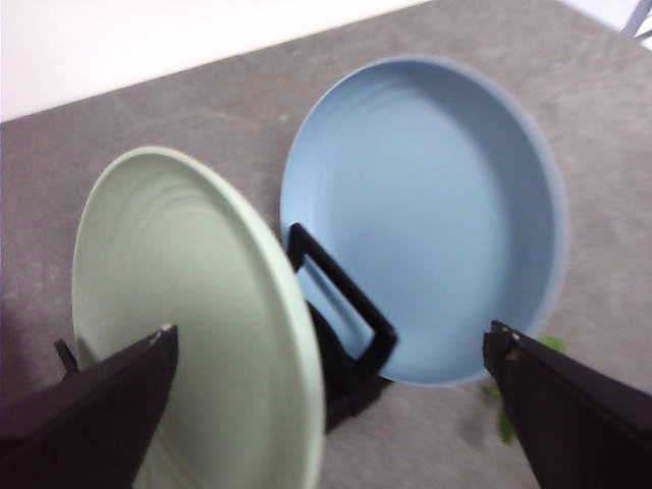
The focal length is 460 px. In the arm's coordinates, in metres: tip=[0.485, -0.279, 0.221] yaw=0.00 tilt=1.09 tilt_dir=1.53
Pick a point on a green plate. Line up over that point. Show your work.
Green plate: pixel (195, 337)
Going straight down, the gripper lands at: (325, 400)
Gap right in the picture ~ -0.063 m
Gap up in the picture ~ 0.051 m
Picture right, in the arm's axes = (cos(yaw), sin(yaw)) = (cos(0.00), sin(0.00)) = (1.000, 0.000)
Picture up, in the arm's axes = (-sin(yaw), cos(yaw)) = (0.000, 1.000)
Move = gap right * picture right + gap up * picture up = -0.063 * (1.000, 0.000) + 0.051 * (0.000, 1.000) = (-0.063, 0.051) m
Target = tip + move = (0.485, -0.279) + (-0.063, 0.051) = (0.422, -0.228) m
Length of the move = sqrt((-0.063)**2 + 0.051**2) = 0.081 m
Lined up before moving (within 0.02 m)? 0.081 >= 0.02, so no
